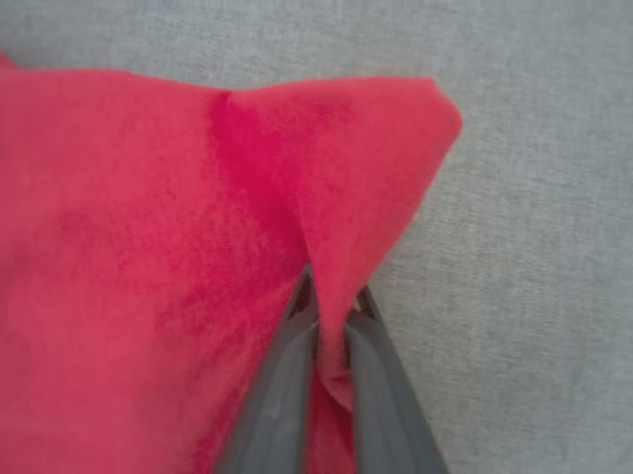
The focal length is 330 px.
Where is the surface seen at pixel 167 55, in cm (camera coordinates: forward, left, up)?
(12.7, 5.4, 6.7)

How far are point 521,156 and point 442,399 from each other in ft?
0.299

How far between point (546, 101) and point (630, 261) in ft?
0.214

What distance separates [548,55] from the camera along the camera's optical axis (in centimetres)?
11.5

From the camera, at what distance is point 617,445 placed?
9.9cm

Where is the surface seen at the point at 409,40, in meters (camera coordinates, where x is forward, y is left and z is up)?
(0.120, -0.034, 0.072)

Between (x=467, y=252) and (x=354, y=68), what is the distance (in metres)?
0.077

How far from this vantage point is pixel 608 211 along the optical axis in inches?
4.16

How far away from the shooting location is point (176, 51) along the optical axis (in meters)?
0.127

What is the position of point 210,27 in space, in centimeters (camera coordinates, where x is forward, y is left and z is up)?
(12.7, 3.9, 7.7)

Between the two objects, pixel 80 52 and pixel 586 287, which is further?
pixel 80 52

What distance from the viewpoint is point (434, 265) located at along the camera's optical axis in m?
0.110

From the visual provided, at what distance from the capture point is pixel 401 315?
10.9 cm

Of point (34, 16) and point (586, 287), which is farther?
point (34, 16)

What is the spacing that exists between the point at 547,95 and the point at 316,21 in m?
0.089

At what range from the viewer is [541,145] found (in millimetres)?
110

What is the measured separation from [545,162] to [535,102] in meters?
0.023

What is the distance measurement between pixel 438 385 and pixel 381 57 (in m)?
0.120

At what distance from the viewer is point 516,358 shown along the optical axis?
4.12 inches

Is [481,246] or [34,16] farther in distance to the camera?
[34,16]

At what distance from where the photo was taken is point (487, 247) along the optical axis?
108mm
